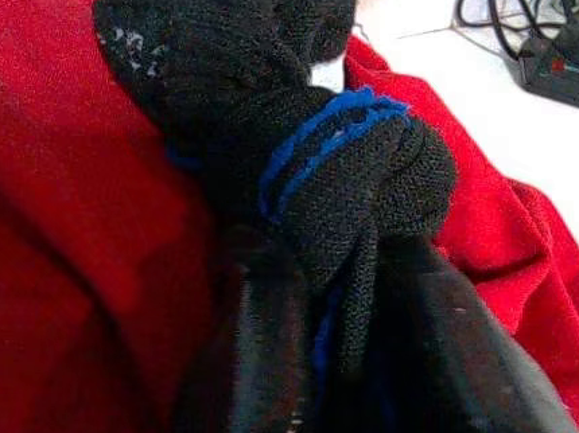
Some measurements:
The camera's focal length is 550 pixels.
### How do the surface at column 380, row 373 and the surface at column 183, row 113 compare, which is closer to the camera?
the surface at column 380, row 373

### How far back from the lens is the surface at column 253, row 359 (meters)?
0.059m

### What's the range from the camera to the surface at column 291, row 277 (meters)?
0.072m

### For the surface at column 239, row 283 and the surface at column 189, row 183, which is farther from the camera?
the surface at column 189, row 183

